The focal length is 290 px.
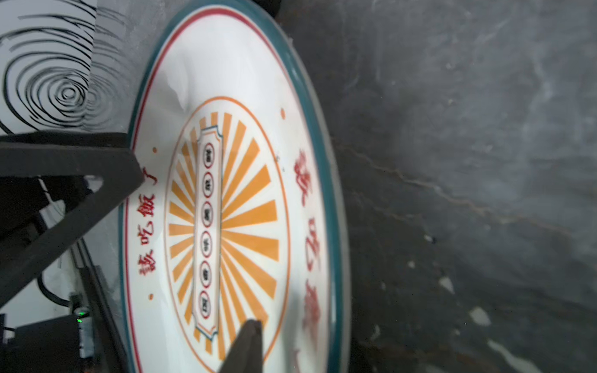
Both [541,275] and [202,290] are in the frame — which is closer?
[541,275]

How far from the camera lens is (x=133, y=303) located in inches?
7.42

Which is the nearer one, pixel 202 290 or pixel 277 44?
pixel 277 44

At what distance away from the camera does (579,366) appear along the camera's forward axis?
0.060 m

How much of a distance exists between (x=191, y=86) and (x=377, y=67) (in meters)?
0.098

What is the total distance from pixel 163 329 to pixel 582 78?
207 mm

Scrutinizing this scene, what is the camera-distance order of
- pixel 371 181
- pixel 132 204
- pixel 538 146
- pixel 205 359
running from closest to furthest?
pixel 538 146 → pixel 371 181 → pixel 205 359 → pixel 132 204

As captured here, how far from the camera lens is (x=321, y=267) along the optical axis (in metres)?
0.071

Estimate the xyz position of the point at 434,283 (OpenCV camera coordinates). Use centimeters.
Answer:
(3.6, 2.4, 7.9)

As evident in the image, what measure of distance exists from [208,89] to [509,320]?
135mm

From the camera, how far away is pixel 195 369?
0.498ft

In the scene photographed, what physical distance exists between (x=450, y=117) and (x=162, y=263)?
172 millimetres

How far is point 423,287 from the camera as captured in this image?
8.1cm

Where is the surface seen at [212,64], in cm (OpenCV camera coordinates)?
(-3.9, -5.2, 12.7)

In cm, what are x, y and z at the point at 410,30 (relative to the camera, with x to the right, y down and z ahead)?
(3.3, -4.4, 8.4)

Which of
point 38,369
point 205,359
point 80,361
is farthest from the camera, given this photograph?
point 80,361

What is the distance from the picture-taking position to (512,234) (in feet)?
0.221

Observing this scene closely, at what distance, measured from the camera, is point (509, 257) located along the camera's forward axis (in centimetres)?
6.8

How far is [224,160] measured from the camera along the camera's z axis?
134mm

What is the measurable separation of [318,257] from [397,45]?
0.209 feet

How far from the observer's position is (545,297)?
0.064m

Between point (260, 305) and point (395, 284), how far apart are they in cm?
5.3

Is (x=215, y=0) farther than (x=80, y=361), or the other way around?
(x=80, y=361)
